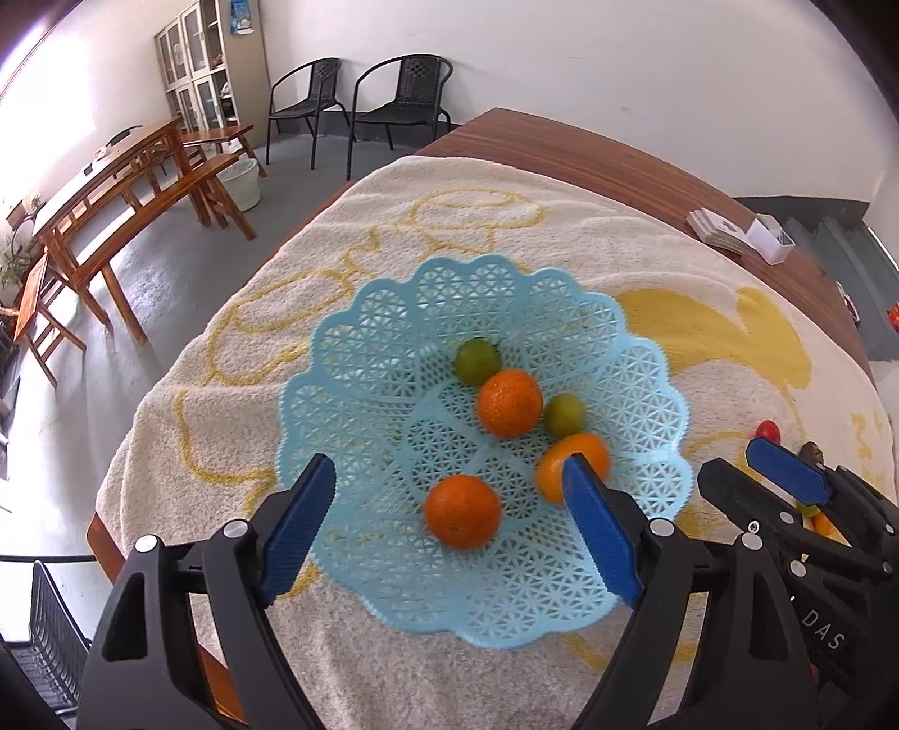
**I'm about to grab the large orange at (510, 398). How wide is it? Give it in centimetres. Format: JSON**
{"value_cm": 3.7}

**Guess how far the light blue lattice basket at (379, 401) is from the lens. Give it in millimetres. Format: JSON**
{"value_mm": 207}

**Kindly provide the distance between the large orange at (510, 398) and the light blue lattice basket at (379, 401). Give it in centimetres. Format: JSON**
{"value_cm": 7.8}

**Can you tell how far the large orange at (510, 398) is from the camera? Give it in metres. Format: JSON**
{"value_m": 0.183}

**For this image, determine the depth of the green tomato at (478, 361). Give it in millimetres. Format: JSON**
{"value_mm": 208}

